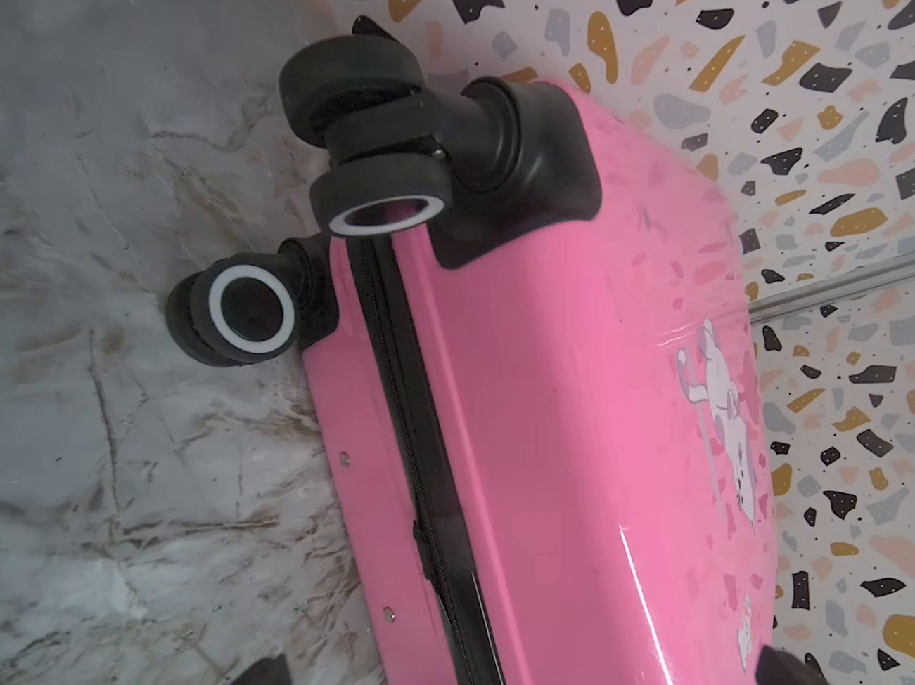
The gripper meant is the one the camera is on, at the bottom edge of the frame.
alignment offset from the gripper's centerline to the black wheel located at (x=345, y=75): Left by 6.2 cm, up by 11.0 cm.
the black wheel located at (x=345, y=75) along-axis offset from the jaw tips: 12.9 cm.
